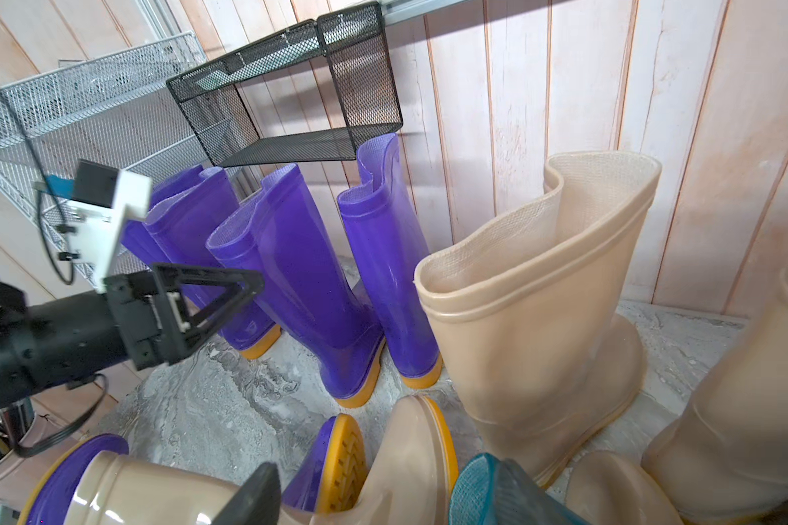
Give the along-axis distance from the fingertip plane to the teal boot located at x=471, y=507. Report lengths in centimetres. 4.2 centimetres or so.
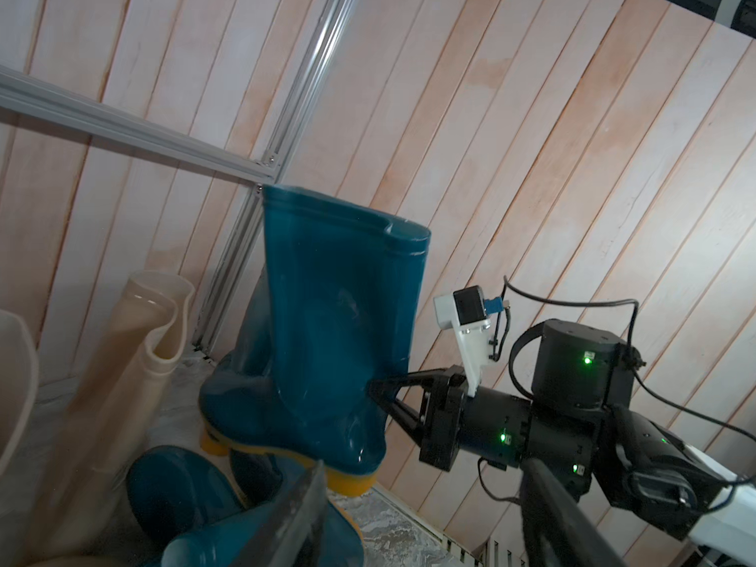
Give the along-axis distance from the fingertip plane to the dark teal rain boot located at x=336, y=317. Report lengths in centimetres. 20.4 centimetres or so.
